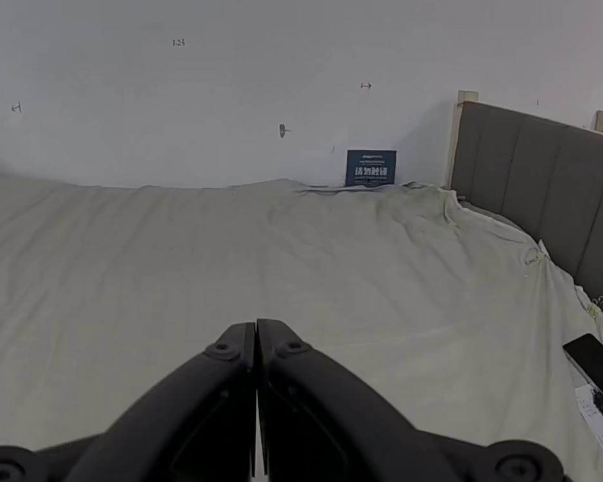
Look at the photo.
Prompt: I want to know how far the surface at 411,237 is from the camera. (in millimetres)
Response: 837

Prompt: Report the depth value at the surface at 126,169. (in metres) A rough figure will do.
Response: 1.14

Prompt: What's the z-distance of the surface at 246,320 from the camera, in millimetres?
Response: 569

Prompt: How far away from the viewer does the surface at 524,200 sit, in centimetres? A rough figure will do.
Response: 79

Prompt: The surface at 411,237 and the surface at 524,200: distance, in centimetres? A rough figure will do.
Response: 30

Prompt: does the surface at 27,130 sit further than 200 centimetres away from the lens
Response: no

